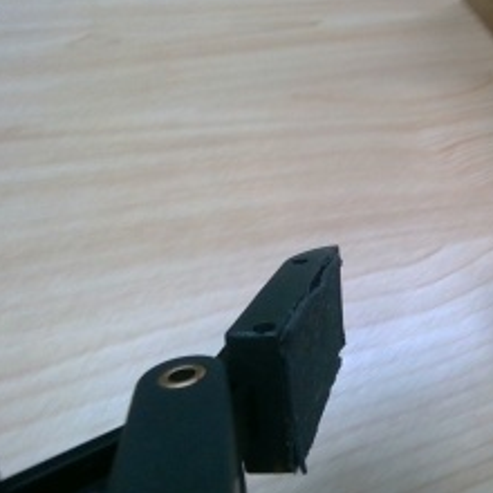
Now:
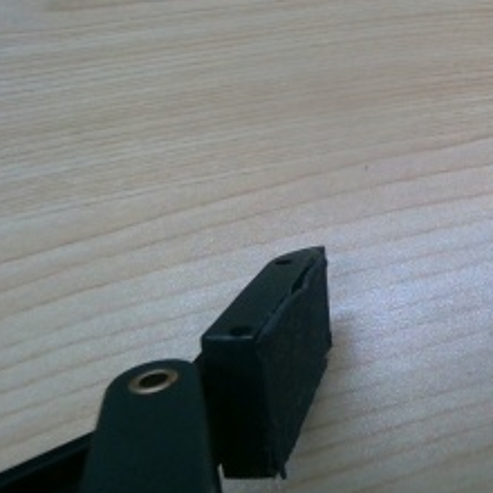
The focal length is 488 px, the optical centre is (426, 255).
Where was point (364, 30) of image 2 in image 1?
[275, 167]
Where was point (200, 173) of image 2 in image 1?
[123, 307]
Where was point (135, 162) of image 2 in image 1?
[60, 296]
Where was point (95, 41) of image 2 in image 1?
[20, 172]
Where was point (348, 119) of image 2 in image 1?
[259, 254]
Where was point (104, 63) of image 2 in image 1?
[29, 196]
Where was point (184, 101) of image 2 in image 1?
[108, 236]
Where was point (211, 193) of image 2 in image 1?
[133, 327]
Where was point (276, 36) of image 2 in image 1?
[196, 172]
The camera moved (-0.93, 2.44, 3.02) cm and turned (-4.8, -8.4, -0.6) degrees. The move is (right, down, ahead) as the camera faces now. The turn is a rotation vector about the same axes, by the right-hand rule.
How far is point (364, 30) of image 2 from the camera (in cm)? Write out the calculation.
Same point in image 1: (275, 167)
Lens distortion: small
Without the rotation = (275, 167) rotated by (4.8, 8.4, 0.6) degrees = (350, 127)
Parallax in y = 127 − 30 = 97 px
Pixels from centre = 127 − 255 = -128 px
Depth = (focal length × move down − pixels from centre × move ahead) / parallax = (488 × 2.44 − (-128) × 3.02) / 97 = (1190.72 − (-386.56)) / 97 = 1577.28 / 97 = 16.3 cm
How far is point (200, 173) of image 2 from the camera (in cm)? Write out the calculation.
Same point in image 1: (123, 307)
Lens distortion: small
Without the rotation = (123, 307) rotated by (4.8, 8.4, 0.6) degrees = (215, 261)
Parallax in y = 261 − 173 = 88 px
Pixels from centre = 261 − 255 = 6 px
Depth = (focal length × move down − pixels from centre × move ahead) / parallax = (488 × 2.44 − 6 × 3.02) / 88 = (1190.72 − 18.12) / 88 = 1172.6 / 88 = 13.3 cm
